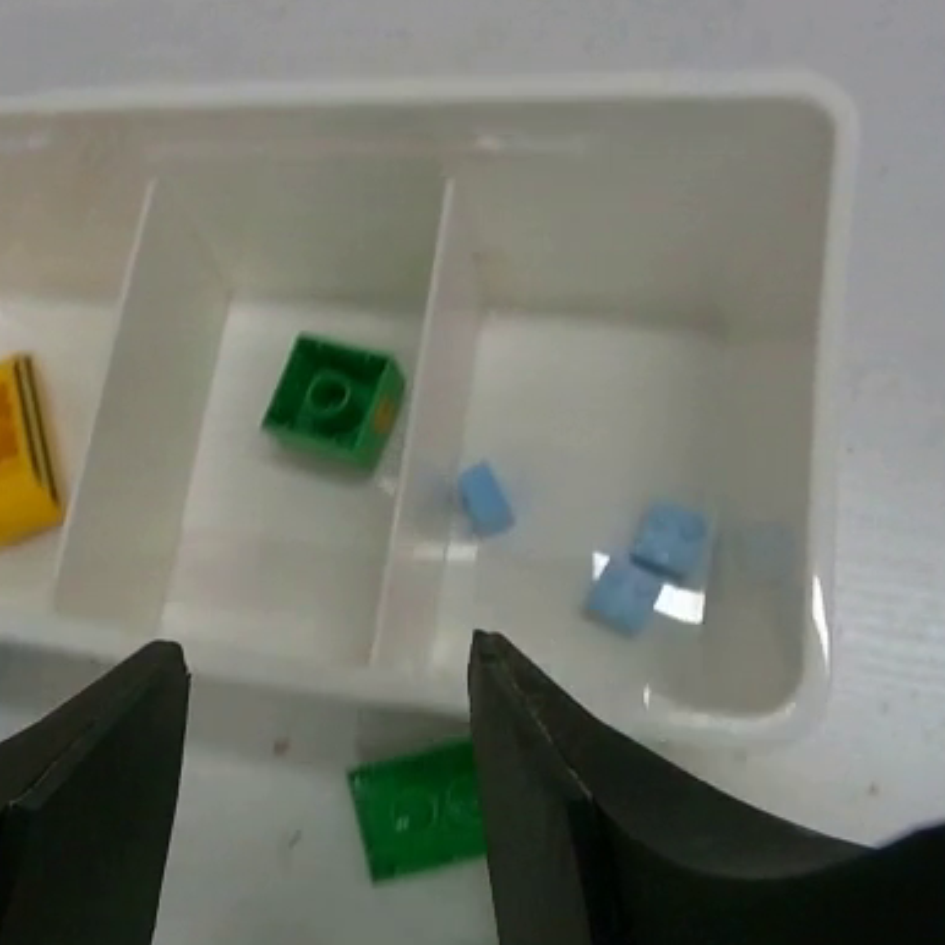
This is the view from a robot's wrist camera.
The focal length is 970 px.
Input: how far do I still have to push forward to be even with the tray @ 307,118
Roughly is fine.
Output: 15 centimetres or so.
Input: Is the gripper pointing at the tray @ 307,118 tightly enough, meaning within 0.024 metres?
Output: yes
